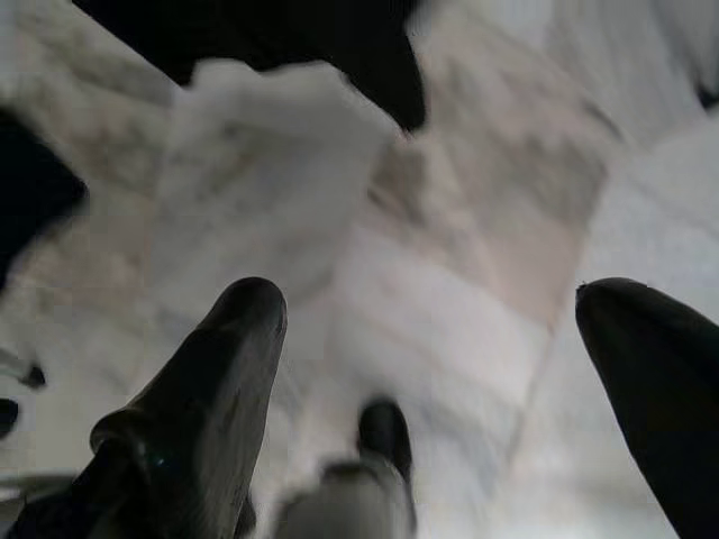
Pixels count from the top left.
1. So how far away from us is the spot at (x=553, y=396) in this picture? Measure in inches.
The depth is 23 in.
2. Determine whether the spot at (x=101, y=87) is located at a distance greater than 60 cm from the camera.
yep
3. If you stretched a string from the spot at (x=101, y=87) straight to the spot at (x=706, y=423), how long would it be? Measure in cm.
approx 97 cm
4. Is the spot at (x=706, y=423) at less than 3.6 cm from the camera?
nope
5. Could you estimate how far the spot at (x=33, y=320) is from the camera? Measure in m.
Somewhere near 0.78 m.
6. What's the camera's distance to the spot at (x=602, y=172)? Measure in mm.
Somewhere near 593 mm.
